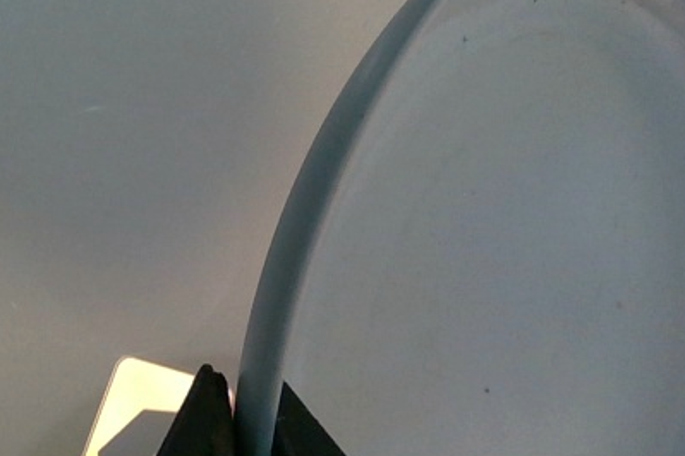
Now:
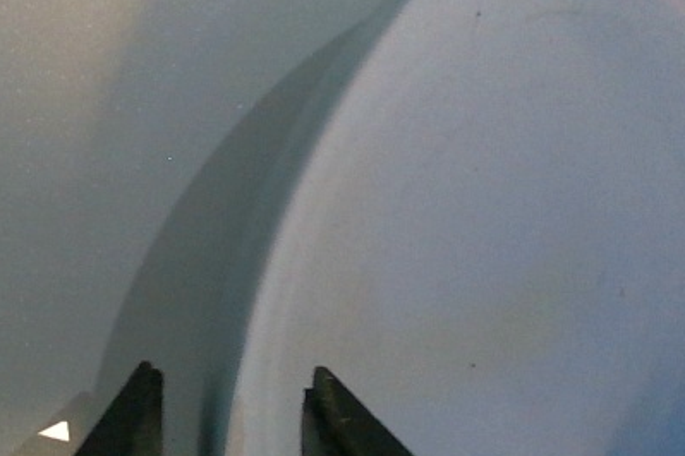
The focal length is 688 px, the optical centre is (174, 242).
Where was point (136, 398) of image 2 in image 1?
on the gripper
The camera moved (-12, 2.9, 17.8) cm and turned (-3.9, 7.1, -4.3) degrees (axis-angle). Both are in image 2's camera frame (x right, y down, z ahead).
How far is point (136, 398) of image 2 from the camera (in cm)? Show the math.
Same point in image 1: it moves with the camera, so can't triangulate
Depth by eye ≈ 8.9 cm
